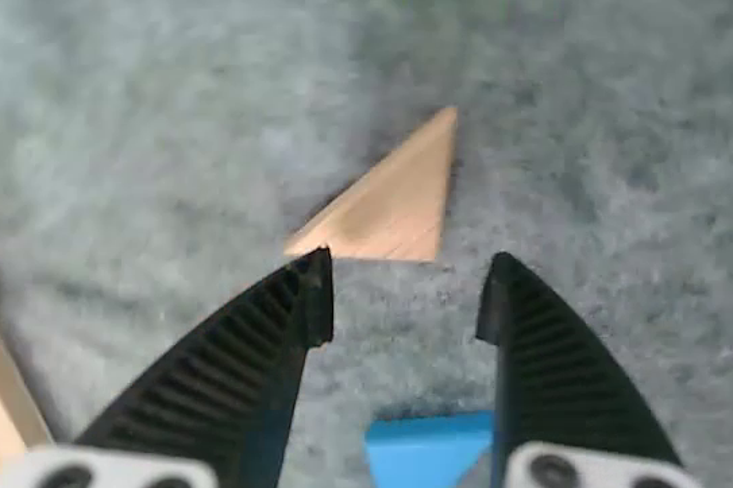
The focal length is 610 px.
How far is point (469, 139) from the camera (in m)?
0.131
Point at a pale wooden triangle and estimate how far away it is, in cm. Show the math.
Location: (390, 208)
Opposite edges: (364, 174), (435, 258)
Size in the image = √((435 - 364)² + (258 - 174)²) = 110 px
Physical size ≈ 2.4 cm
Depth = focal length × physical size / size in the image = 610 × 2.4 / 110 = 13.3 cm
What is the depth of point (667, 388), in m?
0.148
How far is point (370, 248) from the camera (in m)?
0.134
